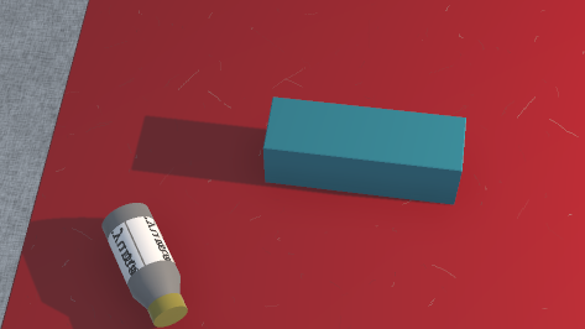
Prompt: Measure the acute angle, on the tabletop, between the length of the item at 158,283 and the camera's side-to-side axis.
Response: 64 deg

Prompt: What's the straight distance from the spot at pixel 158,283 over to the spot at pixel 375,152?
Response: 21.1 cm

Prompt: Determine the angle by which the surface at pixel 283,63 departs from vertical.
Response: 90 deg

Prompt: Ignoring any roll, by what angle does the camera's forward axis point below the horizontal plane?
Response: 59 deg

